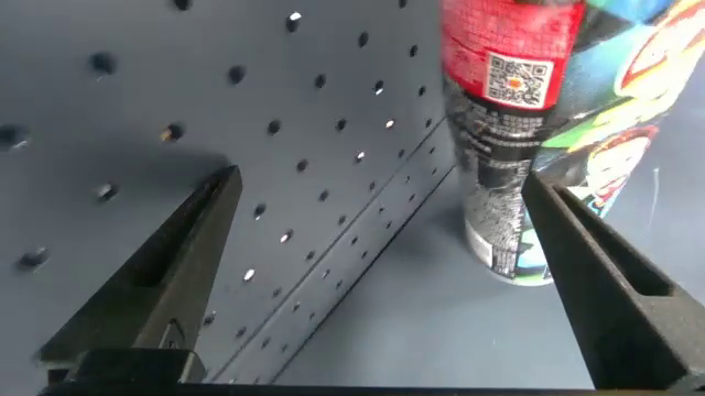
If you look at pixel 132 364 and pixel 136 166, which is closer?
pixel 132 364

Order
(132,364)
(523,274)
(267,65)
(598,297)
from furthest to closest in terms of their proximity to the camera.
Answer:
1. (523,274)
2. (267,65)
3. (598,297)
4. (132,364)

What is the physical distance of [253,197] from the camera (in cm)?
13.9

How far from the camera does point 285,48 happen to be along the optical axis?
116mm

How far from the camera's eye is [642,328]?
0.07 m

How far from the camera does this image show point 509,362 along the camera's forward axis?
0.19 m

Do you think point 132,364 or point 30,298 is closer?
point 132,364

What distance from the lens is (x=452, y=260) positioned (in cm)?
23.0

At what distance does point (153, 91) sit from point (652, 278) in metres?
0.13

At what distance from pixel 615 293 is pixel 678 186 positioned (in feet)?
0.69

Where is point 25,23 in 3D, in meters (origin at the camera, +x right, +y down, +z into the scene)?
(-0.065, -0.036, 0.071)

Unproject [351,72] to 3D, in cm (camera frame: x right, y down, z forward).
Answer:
(0.1, -5.2, 14.3)

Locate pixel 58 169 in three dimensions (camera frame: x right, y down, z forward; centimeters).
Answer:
(-7.2, -0.8, 8.8)

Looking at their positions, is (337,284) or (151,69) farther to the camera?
(337,284)

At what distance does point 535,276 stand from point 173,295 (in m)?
0.19

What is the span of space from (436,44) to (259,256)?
0.427ft

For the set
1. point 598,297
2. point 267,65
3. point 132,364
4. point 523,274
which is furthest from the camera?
point 523,274

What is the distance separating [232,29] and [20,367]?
118mm

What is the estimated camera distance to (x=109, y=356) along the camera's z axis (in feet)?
0.20

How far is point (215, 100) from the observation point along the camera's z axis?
0.11 m

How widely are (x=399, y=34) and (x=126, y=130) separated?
111 mm

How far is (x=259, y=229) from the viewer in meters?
0.15

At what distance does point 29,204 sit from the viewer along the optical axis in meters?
0.09
